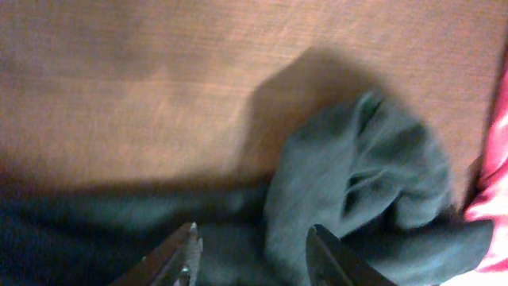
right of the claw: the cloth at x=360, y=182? yep
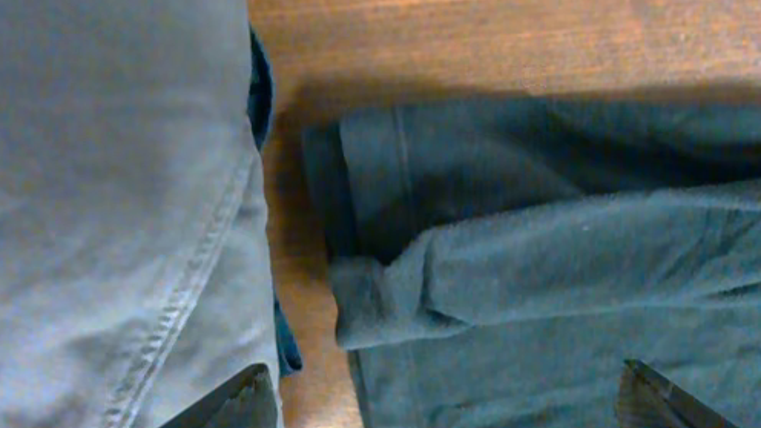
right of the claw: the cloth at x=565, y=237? yep
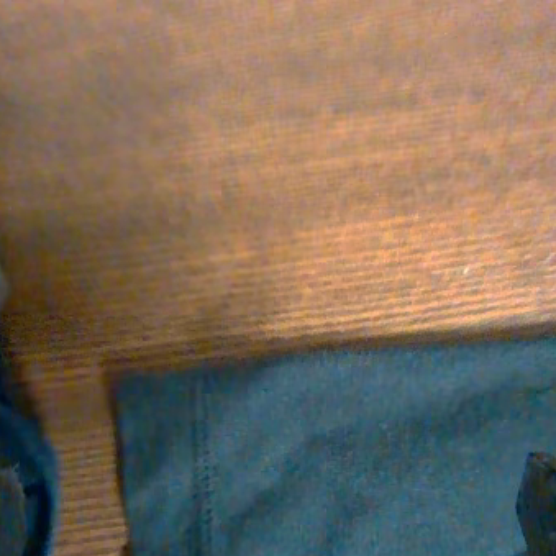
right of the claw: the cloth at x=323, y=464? yep
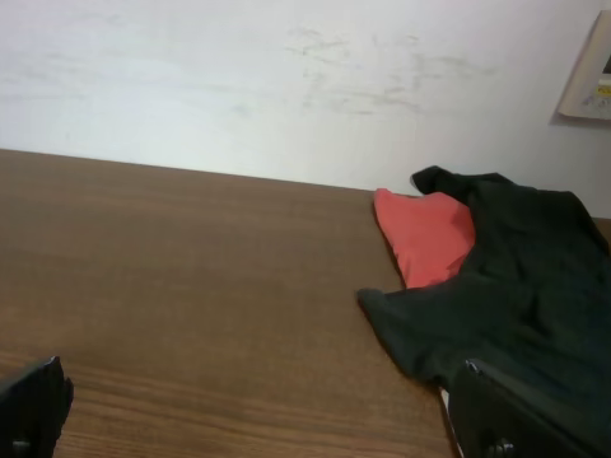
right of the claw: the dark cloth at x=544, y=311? yep
